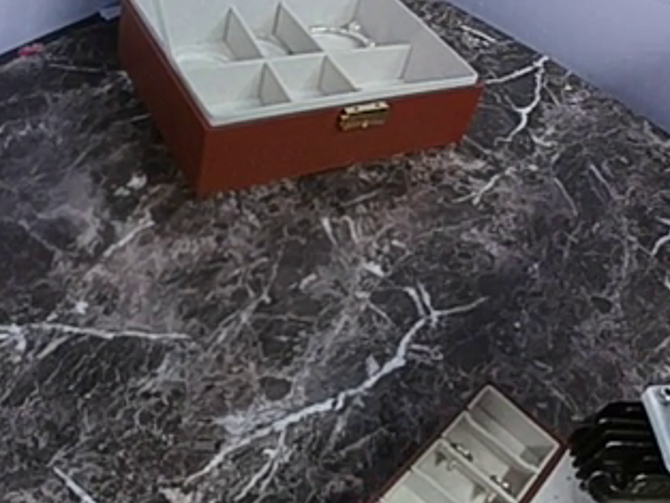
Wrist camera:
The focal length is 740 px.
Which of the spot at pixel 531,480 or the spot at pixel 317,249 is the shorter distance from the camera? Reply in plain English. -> Looks like the spot at pixel 531,480.
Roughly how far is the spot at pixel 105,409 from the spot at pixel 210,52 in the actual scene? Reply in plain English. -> roughly 32.9 centimetres
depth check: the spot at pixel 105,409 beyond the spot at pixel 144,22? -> No
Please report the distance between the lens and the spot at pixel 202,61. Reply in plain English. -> Close to 56.8 centimetres.
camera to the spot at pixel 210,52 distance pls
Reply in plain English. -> I'd estimate 57.7 centimetres.
